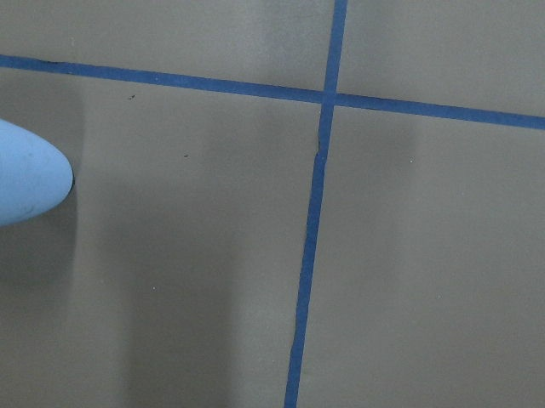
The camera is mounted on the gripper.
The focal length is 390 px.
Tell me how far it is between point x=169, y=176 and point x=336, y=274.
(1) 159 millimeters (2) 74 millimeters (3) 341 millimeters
1
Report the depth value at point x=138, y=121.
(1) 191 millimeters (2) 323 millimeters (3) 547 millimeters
2
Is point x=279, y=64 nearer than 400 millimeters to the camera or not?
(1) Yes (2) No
1
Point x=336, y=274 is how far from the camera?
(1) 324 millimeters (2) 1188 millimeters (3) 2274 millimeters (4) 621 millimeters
1
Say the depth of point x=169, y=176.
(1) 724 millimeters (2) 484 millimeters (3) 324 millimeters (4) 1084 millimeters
3
